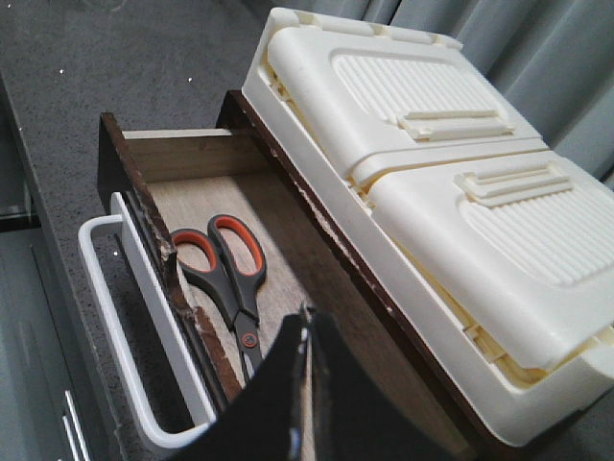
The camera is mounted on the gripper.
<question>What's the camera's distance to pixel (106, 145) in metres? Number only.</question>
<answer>0.343</answer>
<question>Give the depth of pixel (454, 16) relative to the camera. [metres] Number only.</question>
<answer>0.826</answer>
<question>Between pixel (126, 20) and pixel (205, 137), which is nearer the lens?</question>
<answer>pixel (205, 137)</answer>
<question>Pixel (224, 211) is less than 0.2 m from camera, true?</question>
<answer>nope</answer>
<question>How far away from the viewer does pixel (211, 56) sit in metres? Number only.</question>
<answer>0.873</answer>
